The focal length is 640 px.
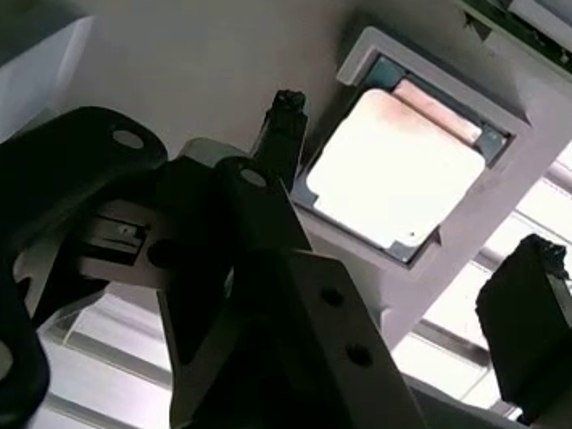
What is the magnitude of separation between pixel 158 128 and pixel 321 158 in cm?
5.4

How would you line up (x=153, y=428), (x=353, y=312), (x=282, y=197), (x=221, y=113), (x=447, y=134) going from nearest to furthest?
1. (x=353, y=312)
2. (x=282, y=197)
3. (x=447, y=134)
4. (x=221, y=113)
5. (x=153, y=428)

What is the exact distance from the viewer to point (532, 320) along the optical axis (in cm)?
12.8

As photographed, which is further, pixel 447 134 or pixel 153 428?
pixel 153 428

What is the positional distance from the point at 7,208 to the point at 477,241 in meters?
0.164

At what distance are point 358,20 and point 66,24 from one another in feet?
0.264

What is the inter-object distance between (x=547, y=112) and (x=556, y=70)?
0.104ft

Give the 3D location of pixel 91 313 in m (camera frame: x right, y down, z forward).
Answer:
(-0.076, 0.039, 0.260)

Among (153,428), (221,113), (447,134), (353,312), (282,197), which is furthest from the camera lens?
(153,428)

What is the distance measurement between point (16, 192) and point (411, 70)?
0.119m

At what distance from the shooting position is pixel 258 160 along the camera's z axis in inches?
4.94

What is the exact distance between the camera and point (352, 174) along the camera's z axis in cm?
19.1

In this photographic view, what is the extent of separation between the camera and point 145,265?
10.6 centimetres

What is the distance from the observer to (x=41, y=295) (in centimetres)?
9.5

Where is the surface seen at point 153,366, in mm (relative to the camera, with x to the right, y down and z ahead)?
(-55, 64, 272)

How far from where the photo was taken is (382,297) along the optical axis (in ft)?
0.755

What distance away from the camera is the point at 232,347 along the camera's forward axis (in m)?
0.095

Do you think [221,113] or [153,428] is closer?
[221,113]

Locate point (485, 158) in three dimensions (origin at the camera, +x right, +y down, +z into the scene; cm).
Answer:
(5.9, -1.7, 18.6)

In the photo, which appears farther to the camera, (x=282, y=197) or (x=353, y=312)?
(x=282, y=197)

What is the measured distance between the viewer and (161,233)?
0.345 ft

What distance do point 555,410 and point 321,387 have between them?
5.8 centimetres

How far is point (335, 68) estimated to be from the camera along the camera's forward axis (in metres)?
0.190
